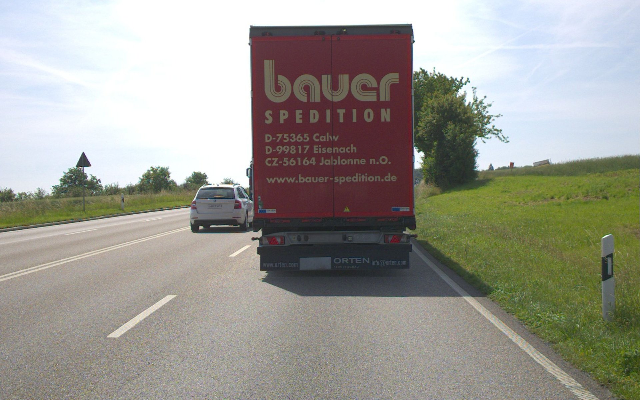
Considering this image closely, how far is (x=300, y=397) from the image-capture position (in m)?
8.15

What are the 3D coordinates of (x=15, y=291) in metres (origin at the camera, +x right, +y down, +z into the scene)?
(-4.20, 1.32, 15.86)

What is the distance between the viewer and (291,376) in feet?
29.2

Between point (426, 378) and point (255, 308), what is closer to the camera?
point (426, 378)

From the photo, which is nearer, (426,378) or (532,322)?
(426,378)

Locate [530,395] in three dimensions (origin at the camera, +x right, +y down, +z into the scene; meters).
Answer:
(1.54, 1.44, 8.29)

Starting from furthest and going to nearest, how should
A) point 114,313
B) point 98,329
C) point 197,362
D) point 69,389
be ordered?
point 114,313
point 98,329
point 197,362
point 69,389

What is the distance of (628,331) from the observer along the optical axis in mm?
11200

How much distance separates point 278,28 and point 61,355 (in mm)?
8516

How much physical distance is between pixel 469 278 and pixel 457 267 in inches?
83.3

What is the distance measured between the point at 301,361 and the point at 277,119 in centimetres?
820

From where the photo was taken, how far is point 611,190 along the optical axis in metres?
64.1

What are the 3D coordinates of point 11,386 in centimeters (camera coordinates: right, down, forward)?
(-229, 141, 853)

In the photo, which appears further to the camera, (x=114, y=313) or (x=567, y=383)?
(x=114, y=313)

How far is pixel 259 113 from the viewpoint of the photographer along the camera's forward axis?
17049mm

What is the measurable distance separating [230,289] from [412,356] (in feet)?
20.8

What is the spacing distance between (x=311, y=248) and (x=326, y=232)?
0.56 meters

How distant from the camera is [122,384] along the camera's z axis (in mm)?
8669

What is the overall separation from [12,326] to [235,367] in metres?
3.85

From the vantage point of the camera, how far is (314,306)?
13914 millimetres

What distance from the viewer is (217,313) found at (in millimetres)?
13214

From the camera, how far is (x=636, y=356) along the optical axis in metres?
9.09

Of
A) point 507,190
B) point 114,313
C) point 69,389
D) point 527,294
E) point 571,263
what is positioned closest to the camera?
point 69,389
